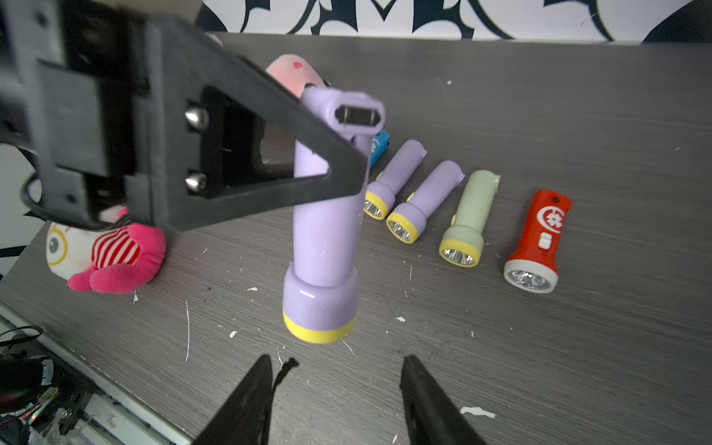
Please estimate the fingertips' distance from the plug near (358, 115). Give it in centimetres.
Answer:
8.8 centimetres
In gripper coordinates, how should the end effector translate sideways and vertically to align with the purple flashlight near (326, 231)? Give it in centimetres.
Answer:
left: 0.7 centimetres; up: 4.2 centimetres
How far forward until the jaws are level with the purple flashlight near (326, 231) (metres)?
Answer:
0.024 metres
